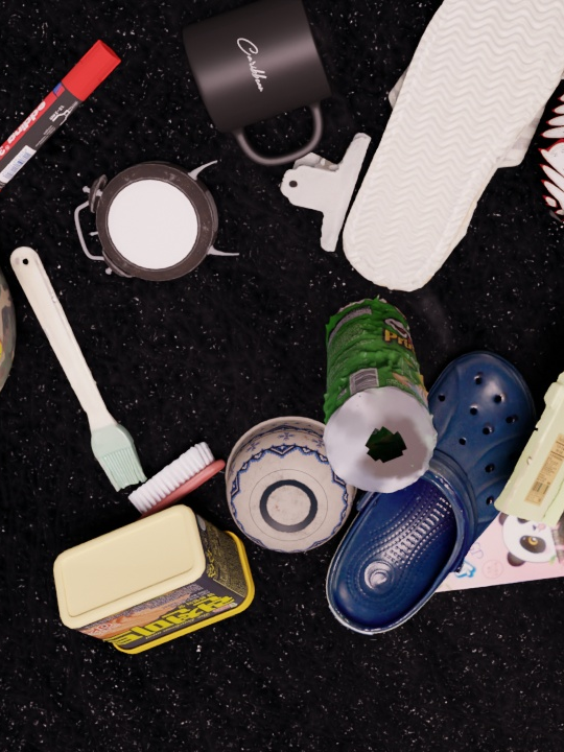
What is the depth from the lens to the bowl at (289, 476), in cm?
80.4
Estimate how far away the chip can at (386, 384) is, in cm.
69.3
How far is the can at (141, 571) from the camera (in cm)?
78.9
